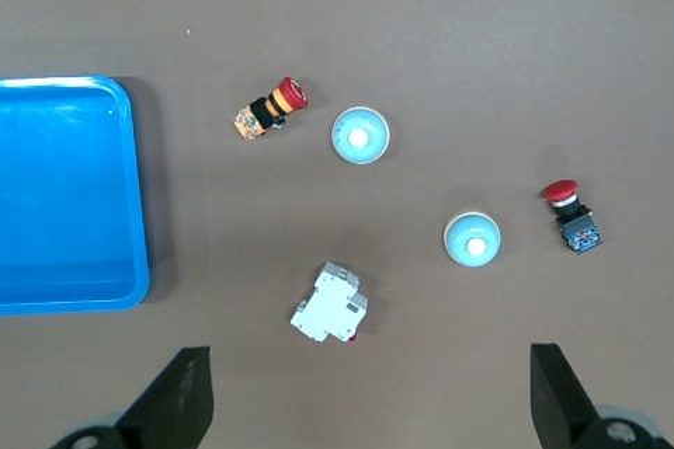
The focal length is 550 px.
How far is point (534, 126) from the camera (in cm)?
61.2
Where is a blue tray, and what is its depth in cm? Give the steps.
Position in the image: (48, 222)
Edges: (42, 79), (52, 312)
Size in the image = √((52 − 42)² + (312 − 79)²) = 233 px
True size ≈ 26.0 cm
Distance = focal length × true size ÷ size in the image = 550 × 26.0 ÷ 233 = 61.4 cm
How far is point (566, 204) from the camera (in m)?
0.59
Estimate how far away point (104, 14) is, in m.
0.60
